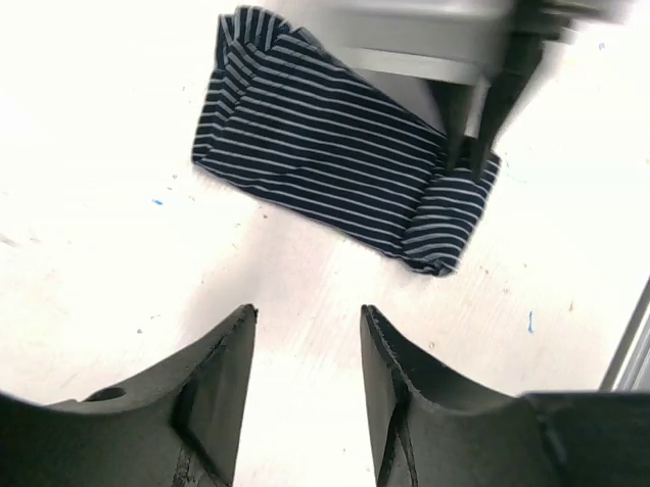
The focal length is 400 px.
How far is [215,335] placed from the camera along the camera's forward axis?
4.34 inches

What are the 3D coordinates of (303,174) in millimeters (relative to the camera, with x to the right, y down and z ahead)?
(-14, -44, 256)

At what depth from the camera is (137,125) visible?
0.790 feet

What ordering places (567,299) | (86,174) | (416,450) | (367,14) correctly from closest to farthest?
(416,450) < (367,14) < (86,174) < (567,299)

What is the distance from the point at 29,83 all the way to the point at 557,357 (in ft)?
1.293

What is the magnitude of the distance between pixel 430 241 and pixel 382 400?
0.170 metres

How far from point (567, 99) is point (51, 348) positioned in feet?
1.265

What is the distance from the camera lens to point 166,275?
9.67 inches

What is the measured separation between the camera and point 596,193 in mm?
296

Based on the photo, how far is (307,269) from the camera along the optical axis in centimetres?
26.0

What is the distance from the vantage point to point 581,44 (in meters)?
0.291

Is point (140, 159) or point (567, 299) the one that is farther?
point (567, 299)

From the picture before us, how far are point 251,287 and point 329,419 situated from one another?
10.3cm

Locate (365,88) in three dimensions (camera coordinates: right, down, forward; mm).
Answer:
(27, -102, 261)

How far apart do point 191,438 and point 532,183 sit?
0.944 feet

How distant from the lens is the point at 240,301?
0.254 m

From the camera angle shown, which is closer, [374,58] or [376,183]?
[374,58]

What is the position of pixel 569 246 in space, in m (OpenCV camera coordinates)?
(0.184, 0.002, 0.293)

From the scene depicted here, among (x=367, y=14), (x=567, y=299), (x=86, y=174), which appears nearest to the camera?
(x=367, y=14)

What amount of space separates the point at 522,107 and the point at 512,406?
29.8 cm

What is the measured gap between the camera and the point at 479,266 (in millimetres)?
281

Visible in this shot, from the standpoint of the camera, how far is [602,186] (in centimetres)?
29.7

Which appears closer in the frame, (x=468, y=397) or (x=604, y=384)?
(x=468, y=397)
